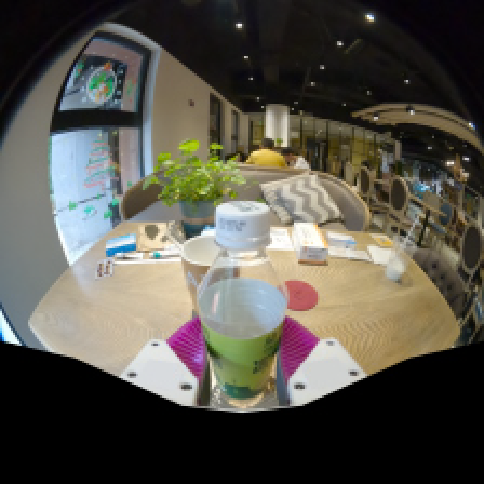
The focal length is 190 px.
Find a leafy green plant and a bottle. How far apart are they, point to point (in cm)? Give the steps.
Leafy green plant: at (193, 180), depth ≈ 50.4 cm
Bottle: at (243, 301), depth ≈ 8.9 cm
Difference across the image ≈ 24.6 cm
Depth difference = 50.4 - 8.9 = 41.5 cm
Total distance = √(difference across the image² + depth difference²) = √(24.6² + 41.5²) = 48.2 cm
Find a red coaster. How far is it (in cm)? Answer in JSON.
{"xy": [303, 297], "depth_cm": 36.0}
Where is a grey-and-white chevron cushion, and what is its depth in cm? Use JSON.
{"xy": [305, 199], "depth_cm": 125.6}
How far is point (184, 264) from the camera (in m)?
0.253
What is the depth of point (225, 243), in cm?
8.8
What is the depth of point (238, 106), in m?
4.540
